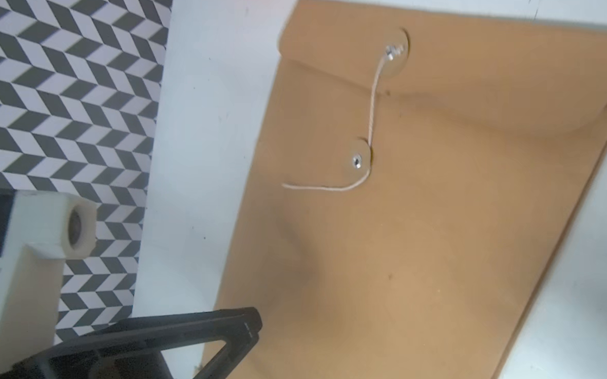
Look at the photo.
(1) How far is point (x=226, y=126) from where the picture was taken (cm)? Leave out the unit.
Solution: 35.3
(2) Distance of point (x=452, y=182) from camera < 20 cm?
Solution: yes
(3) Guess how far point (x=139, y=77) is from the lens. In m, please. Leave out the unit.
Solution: 0.559
